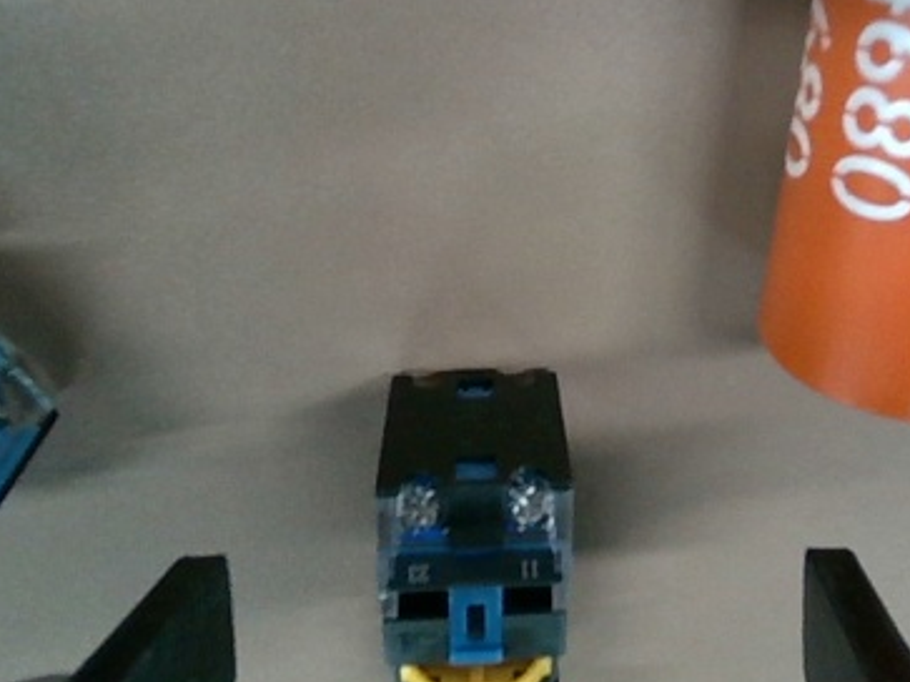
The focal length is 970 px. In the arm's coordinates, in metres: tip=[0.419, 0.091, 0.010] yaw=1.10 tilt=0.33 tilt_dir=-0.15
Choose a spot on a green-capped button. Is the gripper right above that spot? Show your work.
Green-capped button: pixel (477, 537)
Going straight down, the gripper lands at: (523, 574)
Error right in the picture ~ -0.006 m
Error up in the picture ~ 0.018 m
Picture right, in the arm's axes = (cos(yaw), sin(yaw)) = (cos(1.10), sin(1.10)) = (0.454, 0.891)
Picture up, in the arm's axes = (-sin(yaw), cos(yaw)) = (-0.891, 0.454)
Move = error right * picture right + error up * picture up = -0.006 * (0.454, 0.891) + 0.018 * (-0.891, 0.454) = (-0.019, 0.003) m
Target = tip + move = (0.419, 0.091) + (-0.019, 0.003) = (0.400, 0.094) m
Length of the move = sqrt((-0.019)**2 + 0.003**2) = 0.019 m
Lined up (within 0.02 m)? 0.019 < 0.02, so yes
